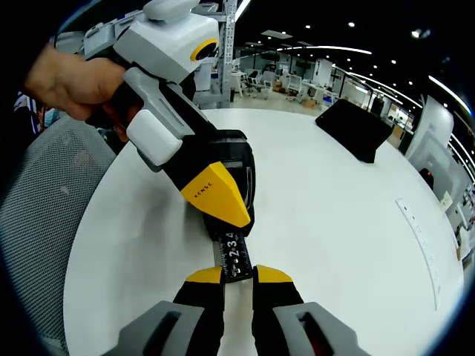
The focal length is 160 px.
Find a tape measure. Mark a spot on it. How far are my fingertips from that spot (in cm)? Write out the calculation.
Where the fingertips would meet: pixel (243, 260), depth ≈ 12.5 cm
Tape measure: pixel (236, 265), depth ≈ 11.2 cm
Forward = object depth − fingertip depth = 11.2 − 12.5 = -1.3 cm
Right of the fingertips ≈ -0.6 cm
Down from the fingertips ≈ -0.3 cm
Straight-line distance = √(forward² + right² + down²) = √((-1.3)² + (-0.6)² + (-0.3)²) = 1.5 cm
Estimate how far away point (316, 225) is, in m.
0.17
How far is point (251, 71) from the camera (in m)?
3.26
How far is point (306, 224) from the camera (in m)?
0.17
